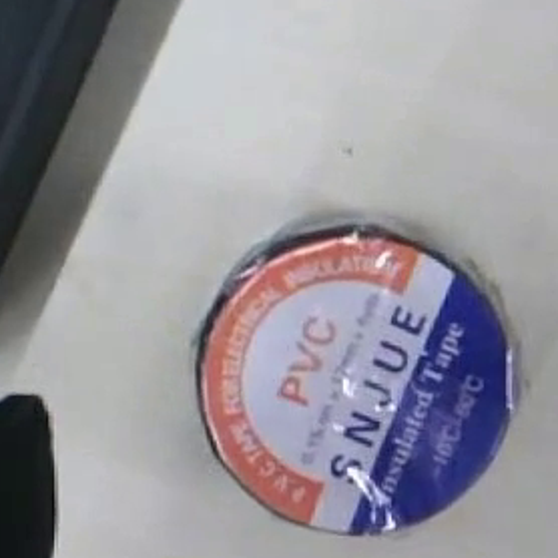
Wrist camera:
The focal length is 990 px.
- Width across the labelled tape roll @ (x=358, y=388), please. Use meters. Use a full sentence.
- The width across the labelled tape roll @ (x=358, y=388) works out to 0.05 meters.
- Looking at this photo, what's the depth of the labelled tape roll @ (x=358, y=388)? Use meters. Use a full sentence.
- From the look of it, the labelled tape roll @ (x=358, y=388) is 0.16 meters from the camera.
